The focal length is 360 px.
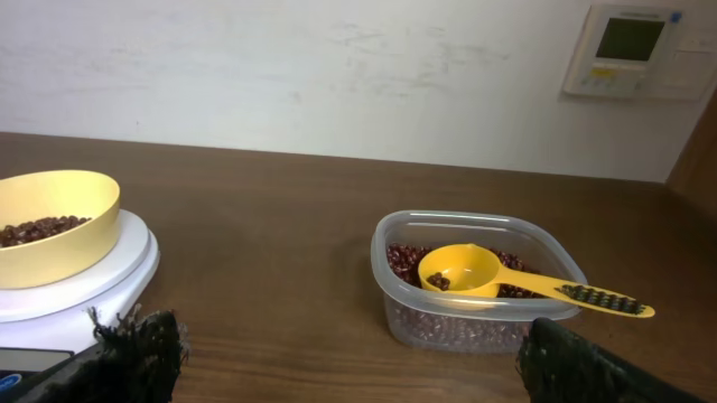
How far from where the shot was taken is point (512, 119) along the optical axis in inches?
23.33

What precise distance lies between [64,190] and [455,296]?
0.353m

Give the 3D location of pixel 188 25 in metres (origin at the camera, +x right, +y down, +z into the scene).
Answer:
(-0.244, -0.257, 0.527)

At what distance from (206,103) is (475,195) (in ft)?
1.476

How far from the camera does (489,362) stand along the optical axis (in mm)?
291

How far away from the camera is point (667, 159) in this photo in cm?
62.3

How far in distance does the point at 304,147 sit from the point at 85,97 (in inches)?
14.22

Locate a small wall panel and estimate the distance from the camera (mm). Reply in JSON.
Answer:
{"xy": [633, 45], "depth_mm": 526}

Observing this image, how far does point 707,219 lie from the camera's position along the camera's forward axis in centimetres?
54.1

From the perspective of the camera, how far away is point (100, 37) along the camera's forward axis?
1.762 feet

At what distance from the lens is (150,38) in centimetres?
53.7

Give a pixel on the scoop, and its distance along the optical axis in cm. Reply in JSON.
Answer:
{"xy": [505, 274], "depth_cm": 27.4}

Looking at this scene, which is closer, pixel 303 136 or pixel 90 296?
pixel 90 296

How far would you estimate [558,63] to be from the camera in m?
0.547

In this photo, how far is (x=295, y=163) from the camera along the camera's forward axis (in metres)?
0.594

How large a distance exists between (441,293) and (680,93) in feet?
1.945

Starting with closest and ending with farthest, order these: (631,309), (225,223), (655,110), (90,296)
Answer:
(631,309)
(90,296)
(225,223)
(655,110)

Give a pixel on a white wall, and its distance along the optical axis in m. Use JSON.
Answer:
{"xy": [335, 67], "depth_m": 0.556}

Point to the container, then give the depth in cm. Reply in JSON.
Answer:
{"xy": [465, 325], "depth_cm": 26.3}

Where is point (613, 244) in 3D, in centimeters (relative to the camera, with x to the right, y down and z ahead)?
(32.8, 5.6, 45.8)

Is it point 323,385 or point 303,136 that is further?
point 303,136

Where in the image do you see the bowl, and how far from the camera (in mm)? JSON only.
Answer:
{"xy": [50, 224], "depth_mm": 316}
